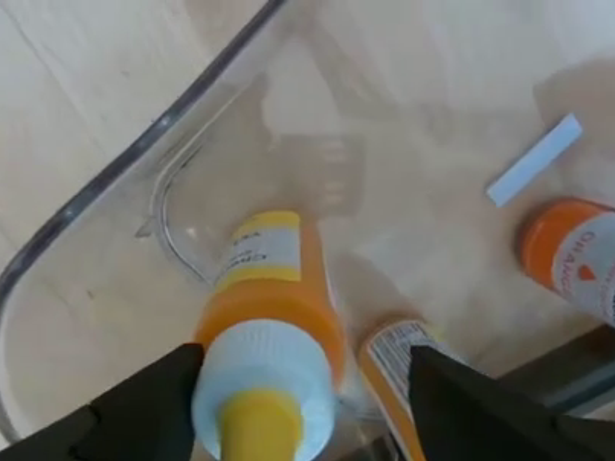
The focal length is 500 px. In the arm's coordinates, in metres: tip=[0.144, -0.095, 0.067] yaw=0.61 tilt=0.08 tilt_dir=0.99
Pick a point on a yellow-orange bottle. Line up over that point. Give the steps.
Yellow-orange bottle: pixel (267, 330)
Where the gripper would land: (302, 365)
Offset right in the picture ≈ -0.008 m
Offset up in the picture ≈ 0.014 m
Picture right, in the arm's axes = (cos(yaw), sin(yaw)) = (cos(0.61), sin(0.61)) = (0.820, 0.573)
Picture up, in the arm's axes = (-sin(yaw), cos(yaw)) = (-0.573, 0.820)
Move = offset right × picture right + offset up × picture up = -0.008 × (0.820, 0.573) + 0.014 × (-0.573, 0.820) = (-0.015, 0.007) m
Goal = tip + move = (0.144, -0.095) + (-0.015, 0.007) = (0.129, -0.088) m
Length of the move = √((-0.015)² + 0.007²) = 0.017 m
Lined up to begin with (within 0.02 m)? 0.017 < 0.02, so yes
